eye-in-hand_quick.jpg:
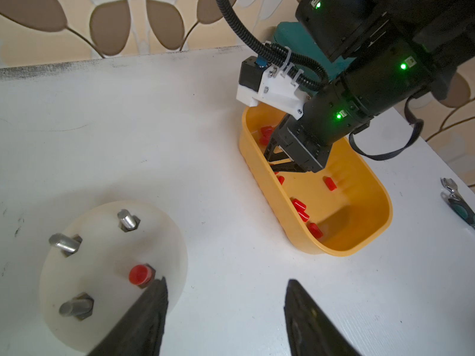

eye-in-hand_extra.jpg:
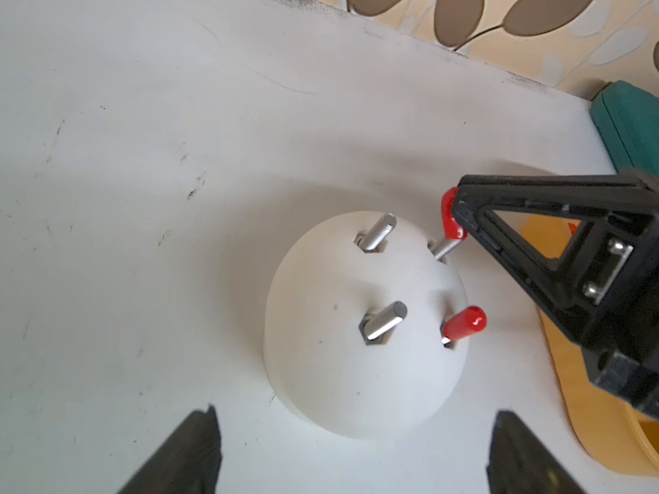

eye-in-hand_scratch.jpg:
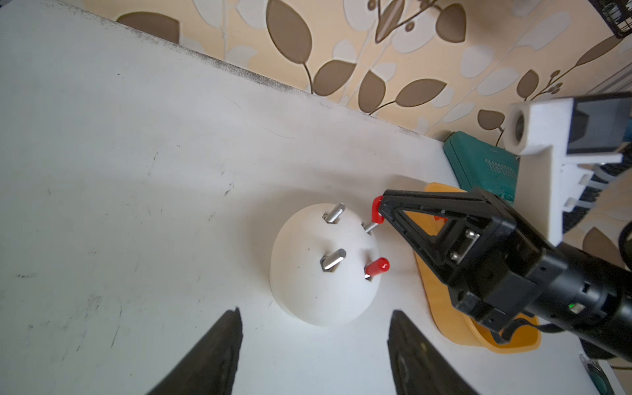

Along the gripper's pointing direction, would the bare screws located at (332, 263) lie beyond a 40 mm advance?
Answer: Yes.
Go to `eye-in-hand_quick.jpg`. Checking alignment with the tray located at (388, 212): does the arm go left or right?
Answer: Pretty sure it's right.
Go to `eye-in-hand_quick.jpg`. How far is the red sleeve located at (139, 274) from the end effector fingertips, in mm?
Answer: I'd put it at 64 mm.
